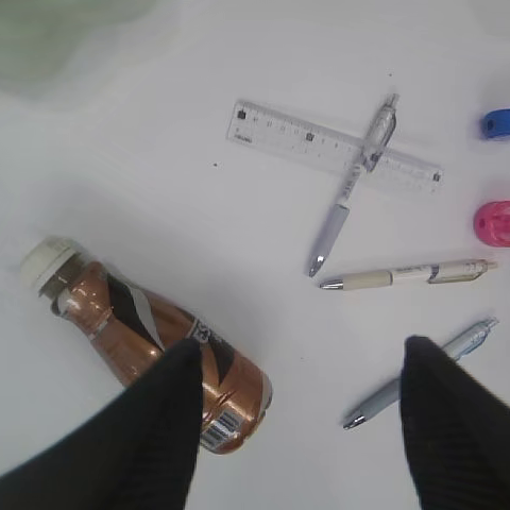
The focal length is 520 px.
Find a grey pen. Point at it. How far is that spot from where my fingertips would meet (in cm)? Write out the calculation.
Where the fingertips would meet: pixel (302, 374), depth ≈ 12.0 cm
Grey pen: pixel (378, 137), depth ≈ 38.4 cm
Ahead = object depth - fingertip depth = 38.4 - 12.0 = 26.4 cm
Right of the fingertips ≈ 6.1 cm
Down from the fingertips ≈ -10.5 cm
Straight-line distance = sqrt(ahead^2 + right^2 + down^2) = sqrt(26.4^2 + 6.1^2 + (-10.5)^2) = 29.1 cm
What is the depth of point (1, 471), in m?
0.324
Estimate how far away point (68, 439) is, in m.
0.079
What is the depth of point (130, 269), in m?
0.342
